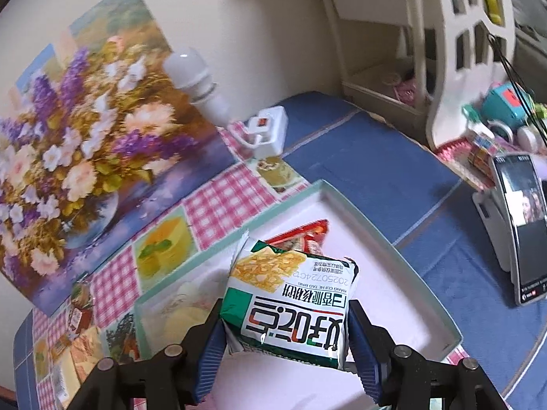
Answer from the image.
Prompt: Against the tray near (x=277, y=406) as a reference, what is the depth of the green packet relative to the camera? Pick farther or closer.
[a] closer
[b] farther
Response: [a] closer

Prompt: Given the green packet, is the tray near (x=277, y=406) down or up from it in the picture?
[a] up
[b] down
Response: [b] down

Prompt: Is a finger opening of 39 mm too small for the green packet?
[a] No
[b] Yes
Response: [b] Yes

